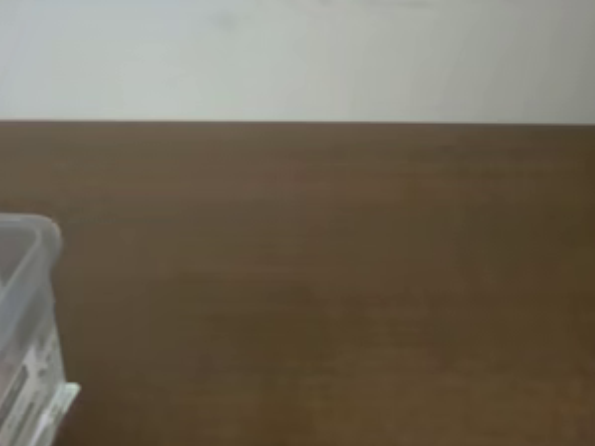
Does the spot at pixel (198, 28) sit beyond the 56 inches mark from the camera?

No

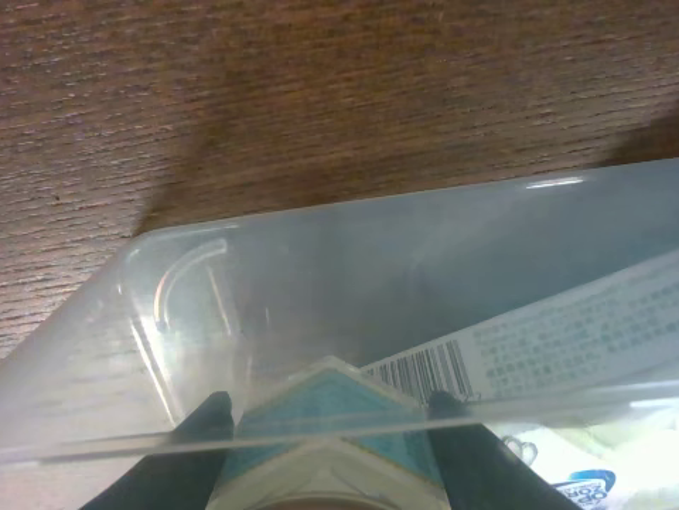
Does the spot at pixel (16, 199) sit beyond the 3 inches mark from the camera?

Yes

